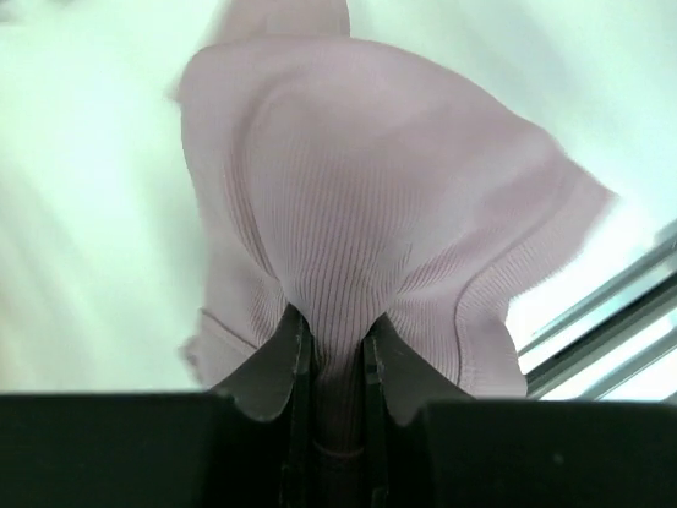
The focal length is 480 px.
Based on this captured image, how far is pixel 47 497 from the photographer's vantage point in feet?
0.10

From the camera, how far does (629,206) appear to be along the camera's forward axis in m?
0.26

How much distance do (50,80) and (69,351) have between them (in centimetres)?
16.1

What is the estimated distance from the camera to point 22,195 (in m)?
0.28

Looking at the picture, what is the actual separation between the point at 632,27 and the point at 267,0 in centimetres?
20.4

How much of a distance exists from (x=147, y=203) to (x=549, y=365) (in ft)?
0.81

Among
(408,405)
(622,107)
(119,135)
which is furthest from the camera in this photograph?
(119,135)

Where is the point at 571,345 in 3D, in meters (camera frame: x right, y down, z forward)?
(0.131, 0.052, 0.264)

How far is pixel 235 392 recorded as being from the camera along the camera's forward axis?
7.9 cm

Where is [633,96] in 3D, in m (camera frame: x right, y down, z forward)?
(0.164, -0.088, 0.258)

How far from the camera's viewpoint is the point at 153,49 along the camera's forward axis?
0.28m

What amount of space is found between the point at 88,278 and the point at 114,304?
22 millimetres

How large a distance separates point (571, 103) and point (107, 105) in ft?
0.87

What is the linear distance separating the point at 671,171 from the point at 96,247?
1.086ft

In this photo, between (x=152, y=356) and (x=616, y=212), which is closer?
(x=616, y=212)

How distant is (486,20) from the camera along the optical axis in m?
0.26

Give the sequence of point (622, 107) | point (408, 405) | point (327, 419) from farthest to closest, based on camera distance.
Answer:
point (622, 107) > point (327, 419) > point (408, 405)

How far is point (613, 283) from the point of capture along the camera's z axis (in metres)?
0.26

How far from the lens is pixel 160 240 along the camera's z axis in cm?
28.0

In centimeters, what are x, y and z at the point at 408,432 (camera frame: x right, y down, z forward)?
(0.7, 1.9, 5.0)

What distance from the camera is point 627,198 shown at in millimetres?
259

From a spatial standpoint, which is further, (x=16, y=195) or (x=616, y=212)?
(x=16, y=195)
